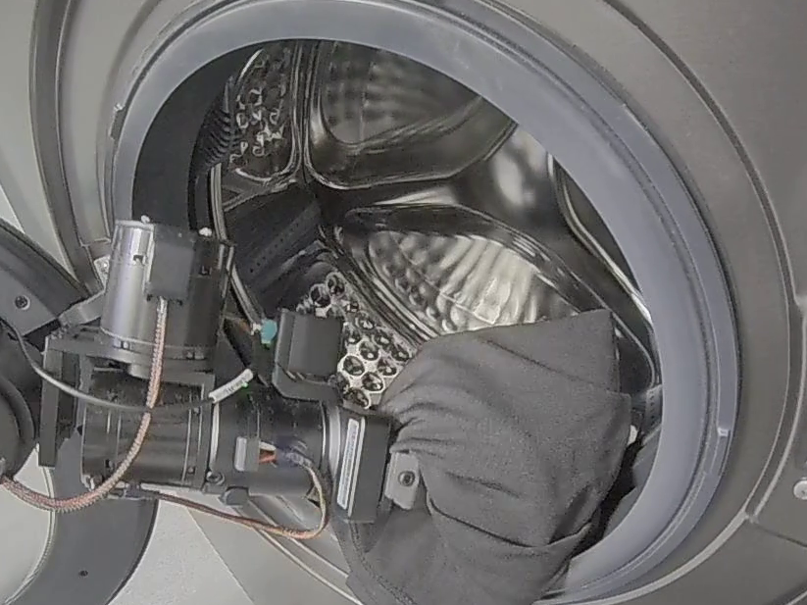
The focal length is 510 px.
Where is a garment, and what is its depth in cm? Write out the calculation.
Location: (516, 416)
Opposite edges: (382, 399), (587, 526)
Size in the image = √((587 - 382)² + (526 - 399)²) = 241 px
True size ≈ 11.4 cm
Distance = focal length · true size / size in the image = 510 · 11.4 / 241 = 24.1 cm
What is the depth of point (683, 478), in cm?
14.9
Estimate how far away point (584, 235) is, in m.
0.396
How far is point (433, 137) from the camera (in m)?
0.436
